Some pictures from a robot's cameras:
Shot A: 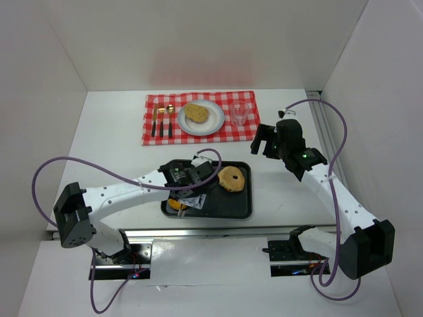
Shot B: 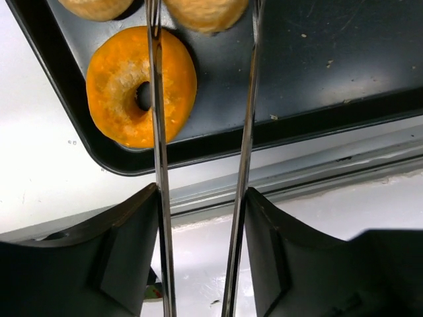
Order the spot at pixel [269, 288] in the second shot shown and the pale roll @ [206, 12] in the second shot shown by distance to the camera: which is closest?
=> The spot at pixel [269, 288] in the second shot shown
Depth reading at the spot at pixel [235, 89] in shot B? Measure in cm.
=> 22.4 cm
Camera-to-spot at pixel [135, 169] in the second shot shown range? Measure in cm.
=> 24.7 cm
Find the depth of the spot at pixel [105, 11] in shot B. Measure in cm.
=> 17.8 cm
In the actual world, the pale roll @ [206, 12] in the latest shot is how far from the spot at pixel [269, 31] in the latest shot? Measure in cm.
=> 6.1 cm
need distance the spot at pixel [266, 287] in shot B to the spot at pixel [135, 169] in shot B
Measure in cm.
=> 18.6 cm
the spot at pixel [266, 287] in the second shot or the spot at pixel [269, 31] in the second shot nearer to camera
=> The spot at pixel [266, 287] in the second shot
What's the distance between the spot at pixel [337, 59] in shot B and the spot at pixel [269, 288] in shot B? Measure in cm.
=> 19.4 cm
